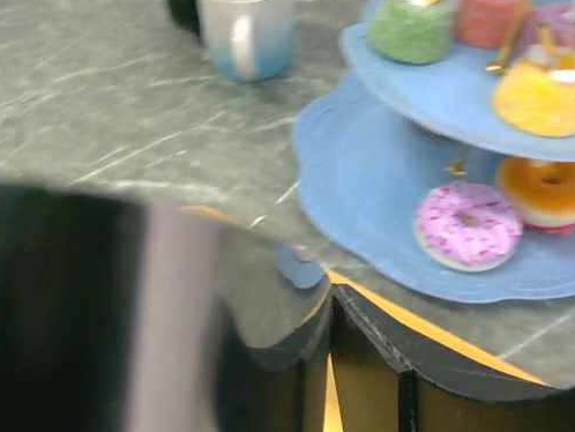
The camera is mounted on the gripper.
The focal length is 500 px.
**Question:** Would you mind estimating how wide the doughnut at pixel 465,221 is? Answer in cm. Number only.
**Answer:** 6.6

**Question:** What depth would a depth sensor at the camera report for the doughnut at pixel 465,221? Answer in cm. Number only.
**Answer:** 33.8

